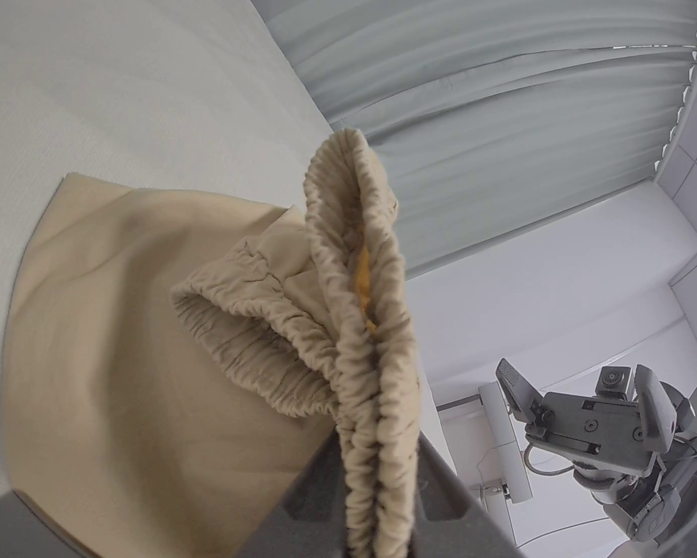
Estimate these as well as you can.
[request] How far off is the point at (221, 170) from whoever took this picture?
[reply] 0.27 metres
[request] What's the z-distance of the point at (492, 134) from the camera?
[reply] 1.15 metres
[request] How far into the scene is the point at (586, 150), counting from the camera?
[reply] 1.19 metres
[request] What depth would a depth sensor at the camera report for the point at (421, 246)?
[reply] 1.87 metres
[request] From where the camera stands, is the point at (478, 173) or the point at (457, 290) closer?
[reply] the point at (478, 173)
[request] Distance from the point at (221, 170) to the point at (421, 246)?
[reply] 1.75 metres
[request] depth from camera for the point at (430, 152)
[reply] 1.24 metres
